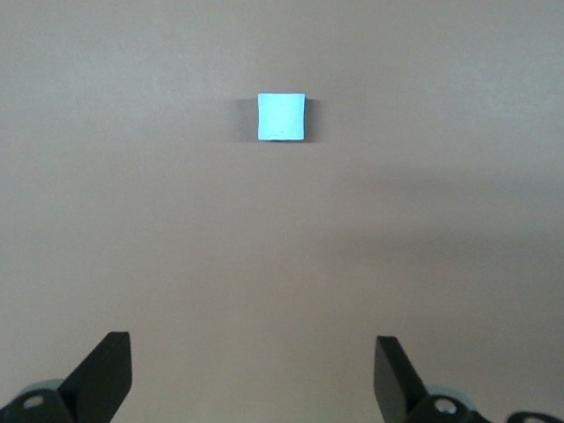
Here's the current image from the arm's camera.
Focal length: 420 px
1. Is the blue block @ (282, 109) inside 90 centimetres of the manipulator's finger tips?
yes
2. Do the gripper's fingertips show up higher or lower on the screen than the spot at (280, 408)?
higher
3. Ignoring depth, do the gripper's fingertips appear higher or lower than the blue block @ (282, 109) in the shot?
lower
